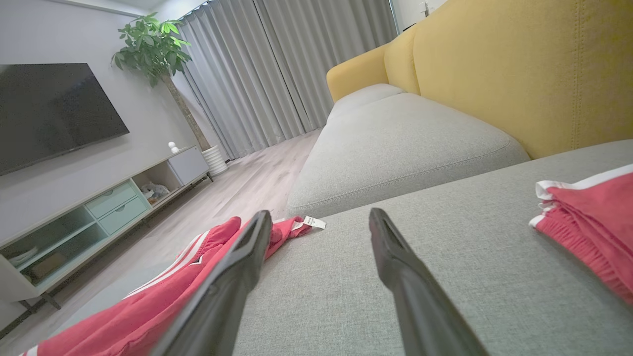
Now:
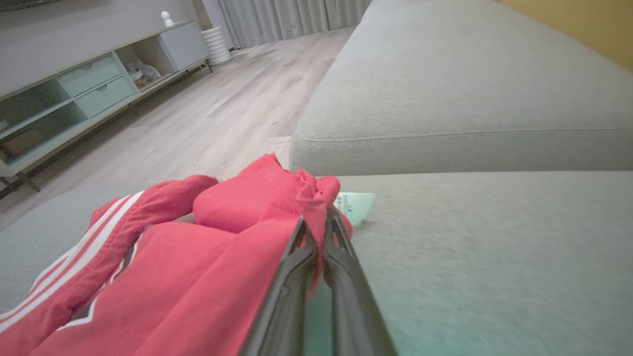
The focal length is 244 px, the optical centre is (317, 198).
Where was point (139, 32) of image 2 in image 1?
[151, 160]
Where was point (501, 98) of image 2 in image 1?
[405, 157]
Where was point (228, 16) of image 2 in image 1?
[222, 137]
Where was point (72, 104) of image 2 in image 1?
[95, 225]
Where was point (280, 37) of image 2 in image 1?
[266, 145]
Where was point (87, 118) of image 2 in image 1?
[107, 235]
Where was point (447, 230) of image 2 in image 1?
[363, 221]
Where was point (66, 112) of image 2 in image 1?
[88, 234]
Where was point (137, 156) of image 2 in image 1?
[153, 261]
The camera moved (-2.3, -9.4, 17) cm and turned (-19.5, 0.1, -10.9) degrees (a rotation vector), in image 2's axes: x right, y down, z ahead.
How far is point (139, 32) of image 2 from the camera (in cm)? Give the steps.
In image 1: (151, 160)
Lens distortion: small
With the camera's turn undone = (151, 160) rotated by (19.5, -0.1, 10.9) degrees = (146, 29)
Disparity in x = 146 - 139 = 7 px, too small to triangulate
Depth by eye ≈ 212.3 cm
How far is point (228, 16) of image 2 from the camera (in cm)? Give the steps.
In image 1: (222, 137)
Lens distortion: small
With the camera's turn undone = (222, 137) rotated by (19.5, -0.1, 10.9) degrees = (229, 15)
Disparity in x = 229 - 228 = 1 px, too small to triangulate
Depth by eye ≈ 303.9 cm
